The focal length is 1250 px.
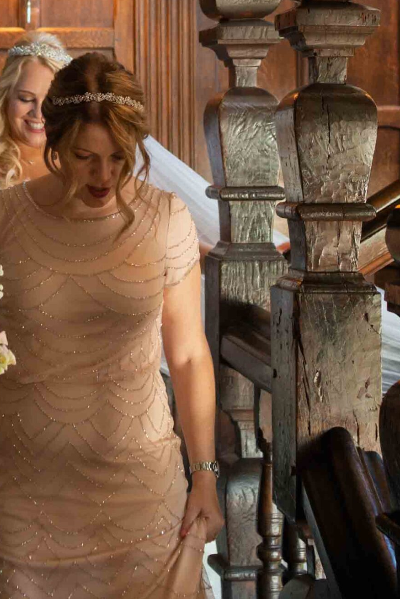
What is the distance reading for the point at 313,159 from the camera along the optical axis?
2137mm

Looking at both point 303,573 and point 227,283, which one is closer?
point 303,573

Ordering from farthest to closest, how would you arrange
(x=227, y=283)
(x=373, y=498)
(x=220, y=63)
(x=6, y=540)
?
1. (x=220, y=63)
2. (x=227, y=283)
3. (x=6, y=540)
4. (x=373, y=498)

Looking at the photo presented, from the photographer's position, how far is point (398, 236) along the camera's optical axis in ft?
5.03

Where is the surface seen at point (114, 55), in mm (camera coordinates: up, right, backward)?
(1078, -380, -5491)

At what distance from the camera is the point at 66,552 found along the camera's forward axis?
2333mm

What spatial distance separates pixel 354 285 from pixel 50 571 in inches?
30.4

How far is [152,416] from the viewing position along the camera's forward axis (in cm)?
243

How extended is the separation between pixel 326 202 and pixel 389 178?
11.9ft

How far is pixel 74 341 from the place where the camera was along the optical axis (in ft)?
7.80

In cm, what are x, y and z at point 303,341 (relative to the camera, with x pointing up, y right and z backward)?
(-7, 18, -218)

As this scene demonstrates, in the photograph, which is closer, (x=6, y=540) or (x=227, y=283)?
(x=6, y=540)

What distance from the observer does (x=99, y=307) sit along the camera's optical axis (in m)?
2.37

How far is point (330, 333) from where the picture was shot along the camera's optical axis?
2177 mm

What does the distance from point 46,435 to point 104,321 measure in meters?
0.24

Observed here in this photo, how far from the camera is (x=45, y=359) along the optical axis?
2.37 meters

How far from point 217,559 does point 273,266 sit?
0.76 metres

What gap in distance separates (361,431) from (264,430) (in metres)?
0.72

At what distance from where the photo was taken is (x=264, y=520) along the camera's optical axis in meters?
2.84

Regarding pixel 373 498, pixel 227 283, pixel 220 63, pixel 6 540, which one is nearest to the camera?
pixel 373 498

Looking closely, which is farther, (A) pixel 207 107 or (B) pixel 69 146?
(A) pixel 207 107

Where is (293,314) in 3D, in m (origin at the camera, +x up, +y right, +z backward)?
(-0.03, 0.16, -2.18)

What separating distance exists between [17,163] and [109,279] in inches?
56.9
